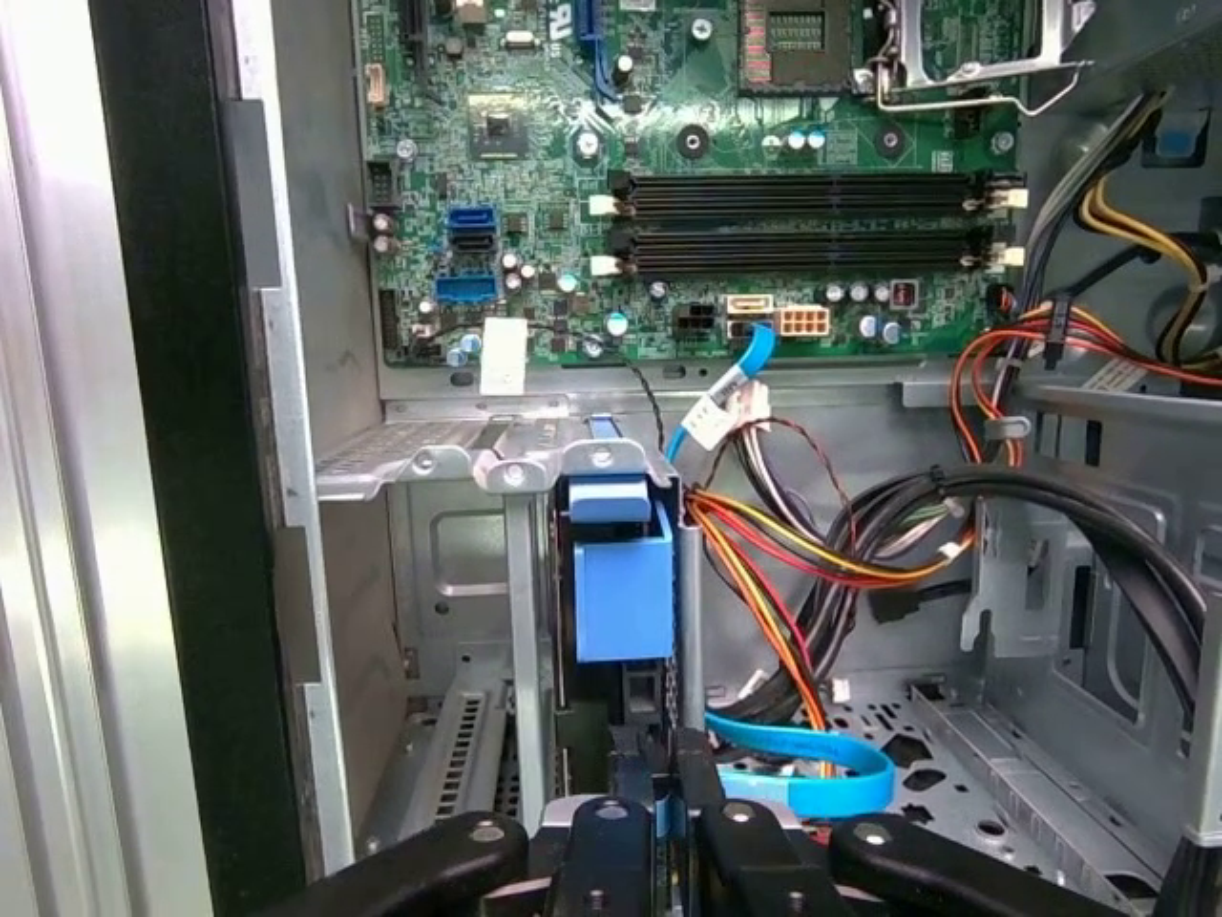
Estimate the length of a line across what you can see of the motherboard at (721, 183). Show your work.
True span ≈ 23.7 cm
Endpoints: (367, 183), (1020, 183)
Span in the image = 1020 − 367 = 653 px
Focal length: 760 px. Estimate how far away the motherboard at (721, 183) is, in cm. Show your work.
Distance from the camera = focal length × true span ÷ span in the image = 760 × 23.7 ÷ 653 = 27.6 cm
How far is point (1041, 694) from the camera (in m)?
0.289
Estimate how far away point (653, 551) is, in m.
0.159
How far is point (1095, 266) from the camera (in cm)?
30.5
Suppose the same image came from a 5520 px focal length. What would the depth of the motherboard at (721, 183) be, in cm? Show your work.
Distance from the camera = focal length × true span ÷ span in the image = 5520 × 23.7 ÷ 653 = 200.3 cm
